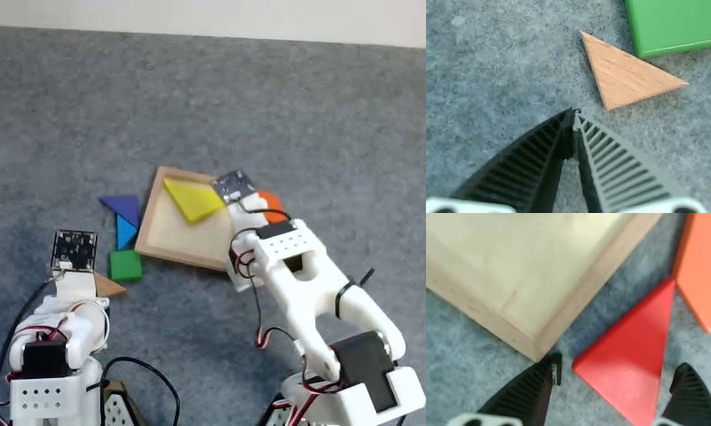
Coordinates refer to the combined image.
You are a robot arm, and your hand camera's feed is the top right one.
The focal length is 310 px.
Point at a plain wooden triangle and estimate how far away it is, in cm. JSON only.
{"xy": [625, 75], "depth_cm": 12.6}
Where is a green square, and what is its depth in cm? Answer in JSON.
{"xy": [674, 9], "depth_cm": 12.6}
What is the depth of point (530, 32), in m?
0.138
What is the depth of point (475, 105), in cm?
13.7
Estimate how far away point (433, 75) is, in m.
0.139
